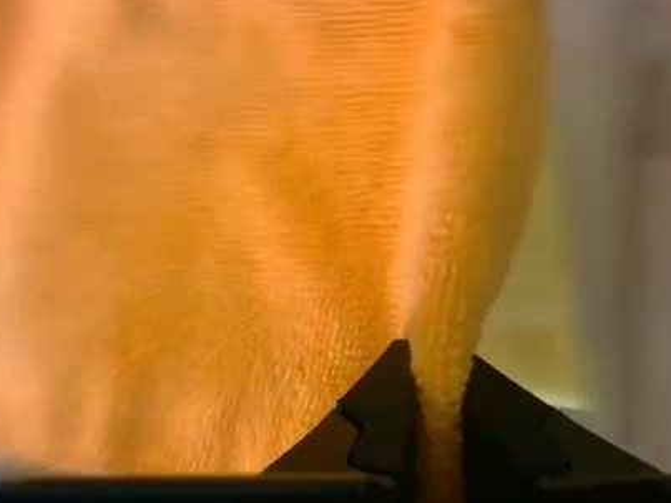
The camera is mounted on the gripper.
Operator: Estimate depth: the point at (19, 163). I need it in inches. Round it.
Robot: 7 in.
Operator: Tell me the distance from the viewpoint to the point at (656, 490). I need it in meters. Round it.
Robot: 0.03 m.
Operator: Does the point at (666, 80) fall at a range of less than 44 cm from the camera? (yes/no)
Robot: Yes.
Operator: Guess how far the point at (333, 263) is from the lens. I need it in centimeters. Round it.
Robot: 13 cm.
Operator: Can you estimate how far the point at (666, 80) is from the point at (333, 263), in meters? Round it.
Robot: 0.23 m.
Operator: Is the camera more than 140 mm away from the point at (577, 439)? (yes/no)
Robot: No.
